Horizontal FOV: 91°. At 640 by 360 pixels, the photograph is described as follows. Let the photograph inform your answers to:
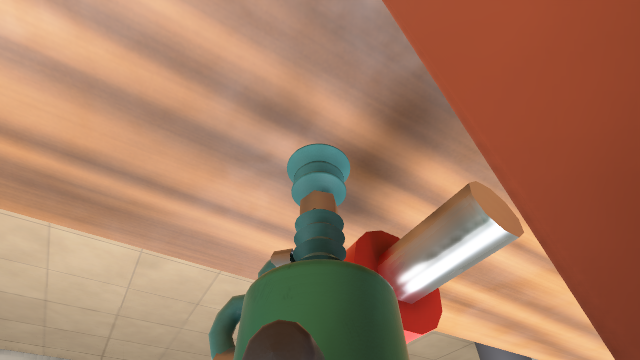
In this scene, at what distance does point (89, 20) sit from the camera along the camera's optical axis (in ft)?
0.444

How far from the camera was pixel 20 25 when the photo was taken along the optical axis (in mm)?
136

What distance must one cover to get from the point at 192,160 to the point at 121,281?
1.974m

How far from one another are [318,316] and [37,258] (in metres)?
2.145

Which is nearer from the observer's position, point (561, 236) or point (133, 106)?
point (561, 236)

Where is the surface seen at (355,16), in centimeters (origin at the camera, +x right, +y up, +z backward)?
(1.5, 7.0, -13.6)

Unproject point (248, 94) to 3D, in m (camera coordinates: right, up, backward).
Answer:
(-0.036, 0.043, -0.159)

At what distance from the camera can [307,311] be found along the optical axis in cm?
6.2

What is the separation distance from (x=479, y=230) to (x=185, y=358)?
3051 mm

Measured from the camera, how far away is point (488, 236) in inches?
4.33

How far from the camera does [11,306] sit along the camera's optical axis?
193.9 cm

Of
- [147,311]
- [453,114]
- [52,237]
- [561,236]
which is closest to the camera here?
[561,236]

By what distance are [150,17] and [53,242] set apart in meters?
1.880

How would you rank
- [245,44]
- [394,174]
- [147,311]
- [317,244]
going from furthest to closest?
[147,311], [394,174], [245,44], [317,244]

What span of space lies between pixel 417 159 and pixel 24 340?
324.4 cm

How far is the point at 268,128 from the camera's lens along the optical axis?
0.173 meters

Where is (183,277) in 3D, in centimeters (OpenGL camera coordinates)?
(-75.5, -53.9, -174.6)

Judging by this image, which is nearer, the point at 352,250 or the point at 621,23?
the point at 621,23

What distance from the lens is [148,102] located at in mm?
161

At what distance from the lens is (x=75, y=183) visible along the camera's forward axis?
19.8cm

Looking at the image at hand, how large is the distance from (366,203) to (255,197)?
74 millimetres

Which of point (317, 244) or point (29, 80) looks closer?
point (317, 244)

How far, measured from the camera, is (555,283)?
11.31 inches
